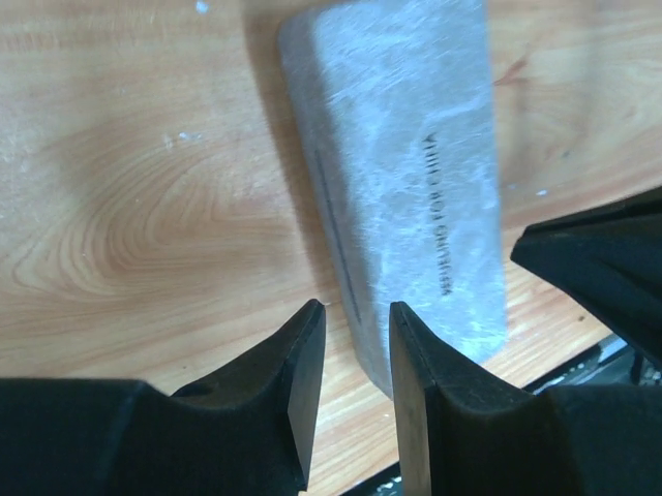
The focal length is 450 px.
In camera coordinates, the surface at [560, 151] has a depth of 0.24 m.
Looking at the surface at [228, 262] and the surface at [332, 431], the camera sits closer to the surface at [228, 262].
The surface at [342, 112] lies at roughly 0.14 m from the camera.
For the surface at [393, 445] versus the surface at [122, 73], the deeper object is the surface at [393, 445].
